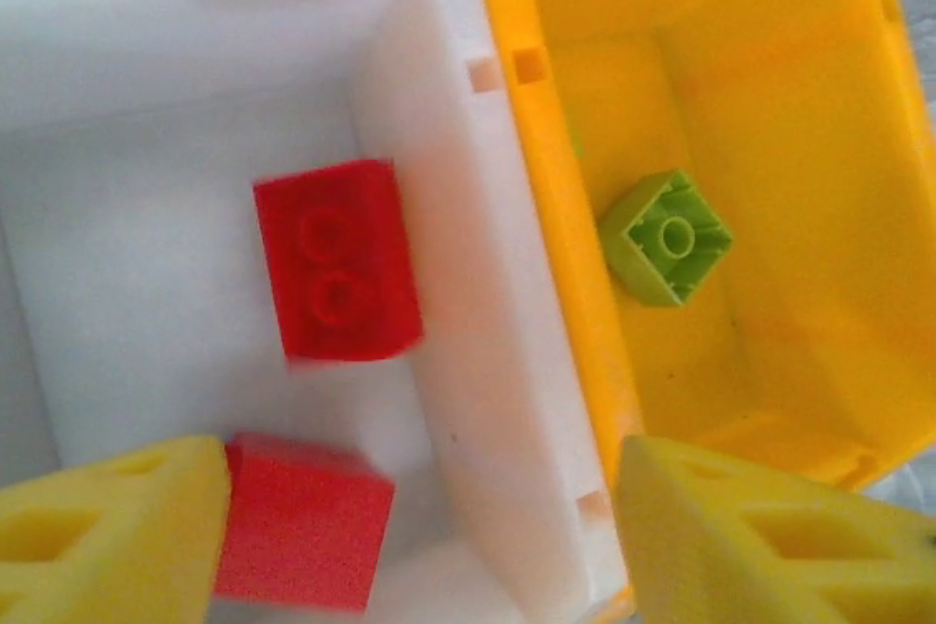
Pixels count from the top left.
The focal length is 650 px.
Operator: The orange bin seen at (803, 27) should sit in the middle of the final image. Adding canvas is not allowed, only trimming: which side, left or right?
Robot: Left.
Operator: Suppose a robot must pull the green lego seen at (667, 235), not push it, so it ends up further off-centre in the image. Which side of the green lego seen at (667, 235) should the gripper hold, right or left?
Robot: Right.
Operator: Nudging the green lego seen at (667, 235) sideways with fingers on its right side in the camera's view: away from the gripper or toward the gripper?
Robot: Toward the gripper.
